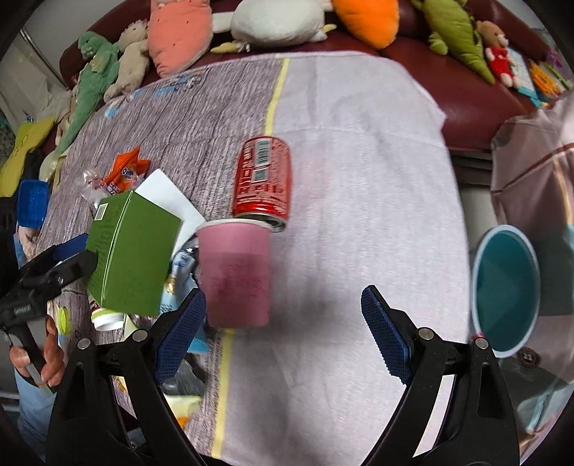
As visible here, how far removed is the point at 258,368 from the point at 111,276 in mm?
159

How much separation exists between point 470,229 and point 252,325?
0.908 m

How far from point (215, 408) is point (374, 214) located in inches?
10.92

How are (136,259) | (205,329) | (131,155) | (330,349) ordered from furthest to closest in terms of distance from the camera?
(131,155) → (205,329) → (330,349) → (136,259)

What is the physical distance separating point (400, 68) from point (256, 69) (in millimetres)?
298

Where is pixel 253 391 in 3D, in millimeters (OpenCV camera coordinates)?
(-31, 163, 178)

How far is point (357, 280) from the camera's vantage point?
0.204 m

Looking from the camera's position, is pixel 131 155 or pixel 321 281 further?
pixel 131 155

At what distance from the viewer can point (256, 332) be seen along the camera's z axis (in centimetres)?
20.0

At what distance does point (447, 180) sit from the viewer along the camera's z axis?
226 millimetres

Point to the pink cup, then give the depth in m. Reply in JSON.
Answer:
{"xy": [235, 272], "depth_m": 0.169}

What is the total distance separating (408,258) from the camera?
0.203m

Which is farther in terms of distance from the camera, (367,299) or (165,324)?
(367,299)

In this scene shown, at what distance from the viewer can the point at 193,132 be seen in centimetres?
30.7

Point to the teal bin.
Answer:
(506, 290)

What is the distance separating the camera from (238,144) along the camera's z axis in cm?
28.8

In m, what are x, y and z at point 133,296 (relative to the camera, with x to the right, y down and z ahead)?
(-0.129, 0.056, 0.151)

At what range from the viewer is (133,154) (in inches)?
9.35

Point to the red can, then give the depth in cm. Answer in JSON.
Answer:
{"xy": [262, 179], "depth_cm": 20.2}

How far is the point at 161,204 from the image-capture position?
0.795 ft
